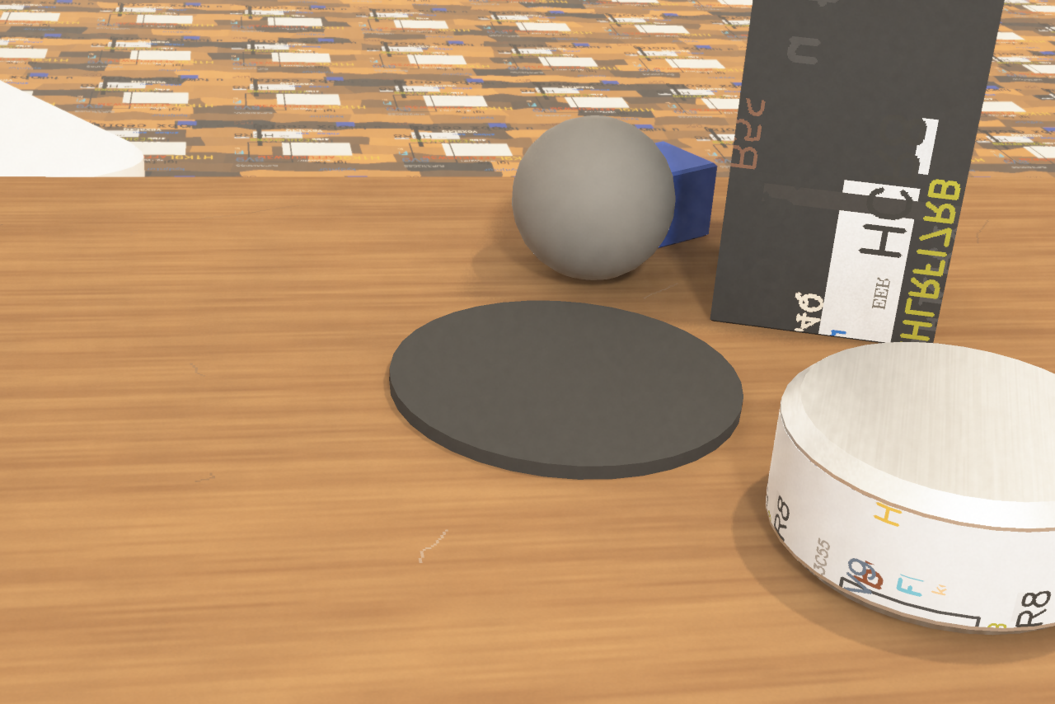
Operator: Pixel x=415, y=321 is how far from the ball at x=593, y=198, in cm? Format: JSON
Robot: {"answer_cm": 6.6}
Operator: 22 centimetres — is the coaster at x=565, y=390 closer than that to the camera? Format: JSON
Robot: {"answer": false}
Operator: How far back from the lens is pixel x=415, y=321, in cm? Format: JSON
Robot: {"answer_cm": 46.6}
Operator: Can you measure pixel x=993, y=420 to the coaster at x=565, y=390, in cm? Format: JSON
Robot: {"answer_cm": 11.9}
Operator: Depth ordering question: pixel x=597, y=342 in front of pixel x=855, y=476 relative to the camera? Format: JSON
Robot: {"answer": false}
